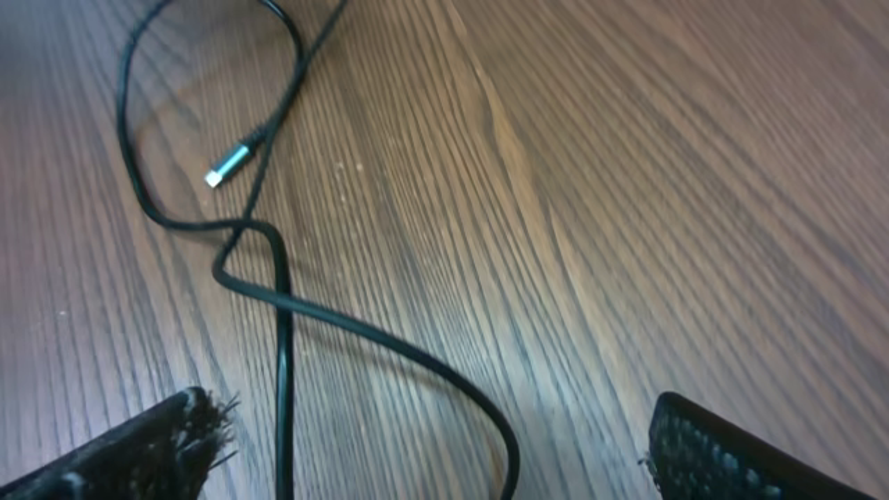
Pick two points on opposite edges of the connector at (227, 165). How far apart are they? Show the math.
Real size: about 2.9 cm
Edges: (207, 183), (249, 147)
Apparent size = sqrt((249 - 207)^2 + (183 - 147)^2) = 55 px
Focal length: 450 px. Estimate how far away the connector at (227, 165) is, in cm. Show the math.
Depth = focal length * real size / apparent size = 450 * 2.9 / 55 = 23.7 cm
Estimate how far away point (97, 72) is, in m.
0.276
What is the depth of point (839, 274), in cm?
20.3
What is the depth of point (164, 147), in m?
0.252
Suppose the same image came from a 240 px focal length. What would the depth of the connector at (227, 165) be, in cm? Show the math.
Depth = focal length * real size / apparent size = 240 * 2.9 / 55 = 12.7 cm
